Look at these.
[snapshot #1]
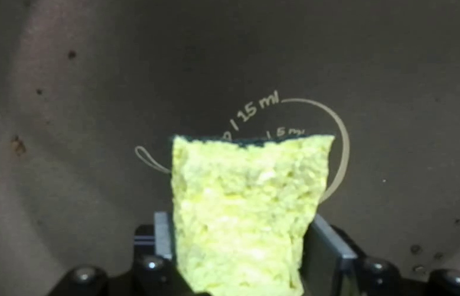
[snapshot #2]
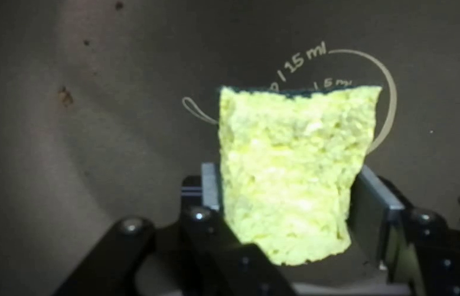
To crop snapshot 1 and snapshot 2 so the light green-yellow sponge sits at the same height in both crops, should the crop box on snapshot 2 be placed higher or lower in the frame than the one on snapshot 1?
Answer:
higher
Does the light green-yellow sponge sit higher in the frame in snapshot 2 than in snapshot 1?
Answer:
yes
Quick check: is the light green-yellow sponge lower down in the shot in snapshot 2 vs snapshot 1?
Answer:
no
